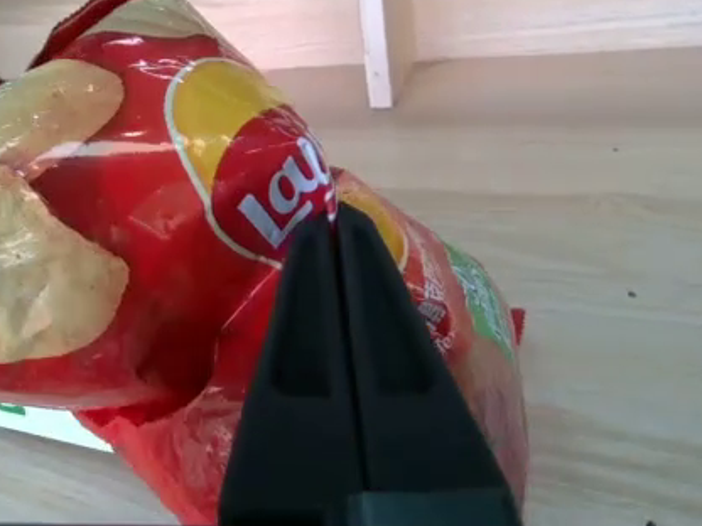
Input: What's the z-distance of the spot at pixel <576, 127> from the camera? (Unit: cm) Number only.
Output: 37.3
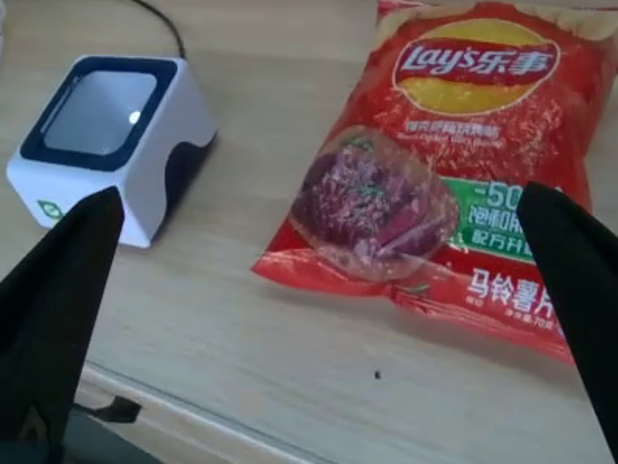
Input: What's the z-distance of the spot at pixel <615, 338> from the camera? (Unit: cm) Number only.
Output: 9.0
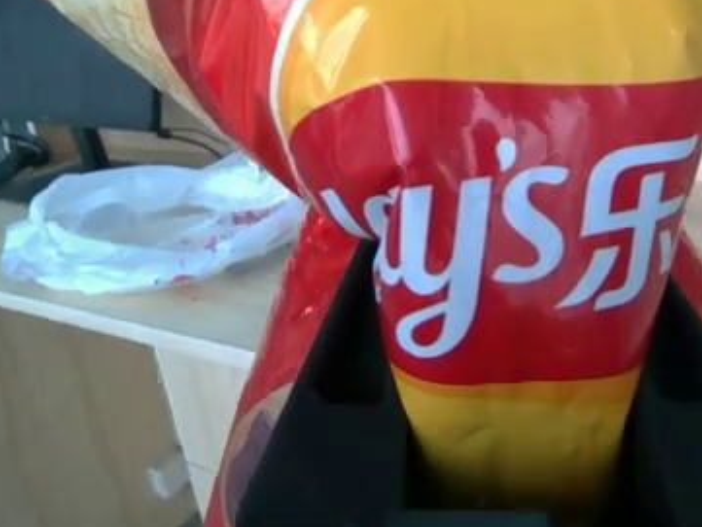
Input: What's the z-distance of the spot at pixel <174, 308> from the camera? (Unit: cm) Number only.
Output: 60.8
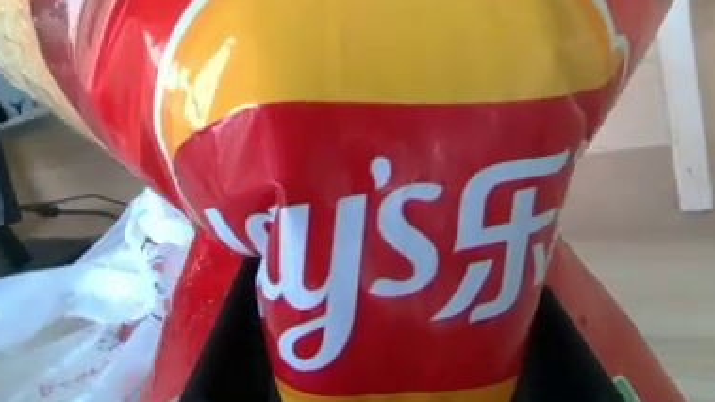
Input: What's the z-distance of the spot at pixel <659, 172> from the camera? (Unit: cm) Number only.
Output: 44.8
